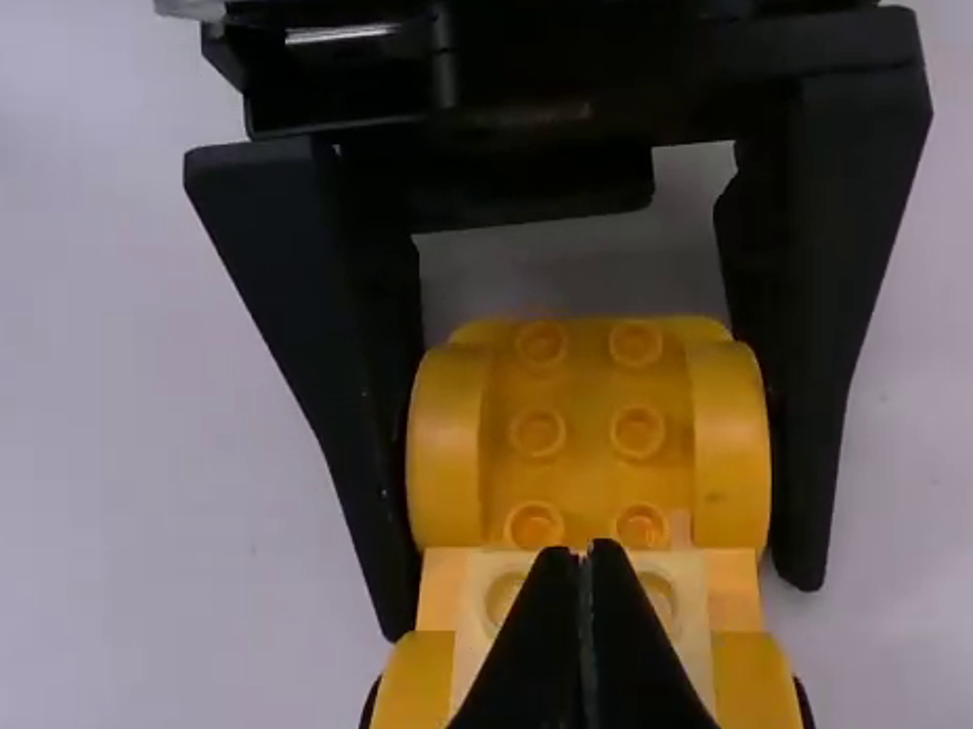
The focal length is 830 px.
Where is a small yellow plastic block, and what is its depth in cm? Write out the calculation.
Position in the image: (567, 434)
Endpoints: (409, 434), (766, 434)
Apparent size = 766 - 409 = 357 px
Physical size: about 5.3 cm
Distance from the camera = focal length * physical size / apparent size = 830 * 5.3 / 357 = 12.3 cm
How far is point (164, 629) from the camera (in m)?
0.14
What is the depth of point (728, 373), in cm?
12.7
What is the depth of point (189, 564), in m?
0.14
